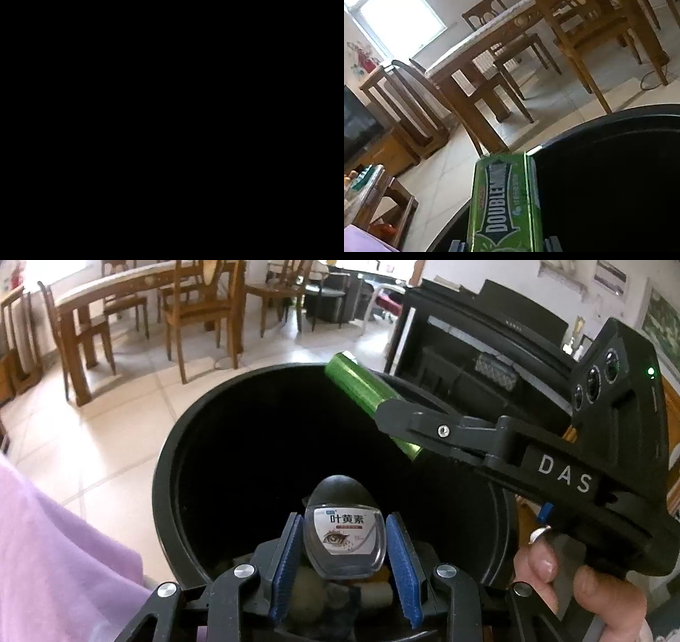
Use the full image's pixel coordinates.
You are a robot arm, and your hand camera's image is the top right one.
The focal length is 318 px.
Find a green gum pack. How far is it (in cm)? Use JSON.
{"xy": [505, 232], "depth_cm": 12.3}
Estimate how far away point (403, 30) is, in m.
3.244
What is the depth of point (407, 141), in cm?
336.2
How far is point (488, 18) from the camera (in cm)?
296.1
